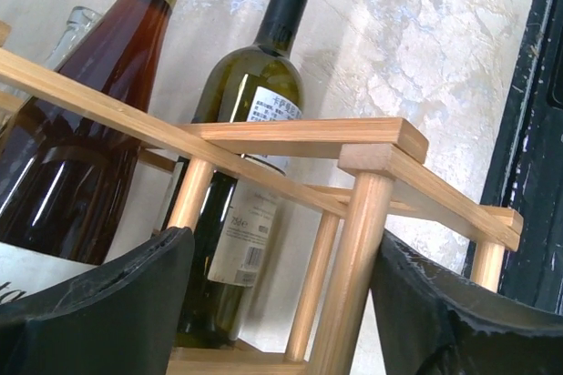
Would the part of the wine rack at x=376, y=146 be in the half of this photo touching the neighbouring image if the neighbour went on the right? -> yes
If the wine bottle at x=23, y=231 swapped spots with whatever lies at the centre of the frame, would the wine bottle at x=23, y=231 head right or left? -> right
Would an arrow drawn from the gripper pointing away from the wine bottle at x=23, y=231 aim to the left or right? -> right
